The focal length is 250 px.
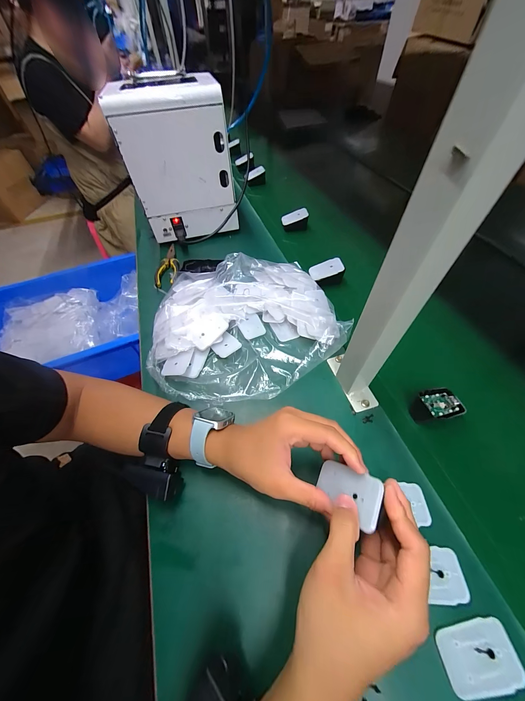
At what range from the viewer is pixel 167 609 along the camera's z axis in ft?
0.840

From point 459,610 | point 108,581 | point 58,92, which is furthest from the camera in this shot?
point 58,92

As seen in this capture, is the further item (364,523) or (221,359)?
(221,359)

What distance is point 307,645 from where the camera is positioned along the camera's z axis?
172mm

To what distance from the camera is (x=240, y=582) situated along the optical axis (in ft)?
0.864

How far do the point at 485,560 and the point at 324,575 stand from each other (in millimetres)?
226

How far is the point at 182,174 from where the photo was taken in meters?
0.524

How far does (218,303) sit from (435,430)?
399 millimetres

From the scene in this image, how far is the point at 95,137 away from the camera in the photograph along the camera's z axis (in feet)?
3.132

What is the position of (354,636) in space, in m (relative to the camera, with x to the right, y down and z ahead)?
(0.061, 0.189, 0.164)

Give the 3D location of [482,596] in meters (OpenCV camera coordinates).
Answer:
(0.224, 0.251, 0.254)

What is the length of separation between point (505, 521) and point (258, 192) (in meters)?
0.963

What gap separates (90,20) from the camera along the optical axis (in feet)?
2.560

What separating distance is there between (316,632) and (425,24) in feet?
6.976

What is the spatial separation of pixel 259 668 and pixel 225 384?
29.2 centimetres

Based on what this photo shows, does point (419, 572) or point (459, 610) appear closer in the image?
point (419, 572)

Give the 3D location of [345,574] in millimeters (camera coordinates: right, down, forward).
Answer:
(60, 164, 182)

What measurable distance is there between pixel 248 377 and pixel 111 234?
131.7 centimetres

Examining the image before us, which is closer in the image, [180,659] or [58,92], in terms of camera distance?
[180,659]

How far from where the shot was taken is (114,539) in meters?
0.408

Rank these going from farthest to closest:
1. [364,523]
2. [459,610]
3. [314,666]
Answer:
[459,610] > [364,523] > [314,666]

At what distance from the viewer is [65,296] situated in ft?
2.609

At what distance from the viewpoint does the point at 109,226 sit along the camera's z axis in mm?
1248
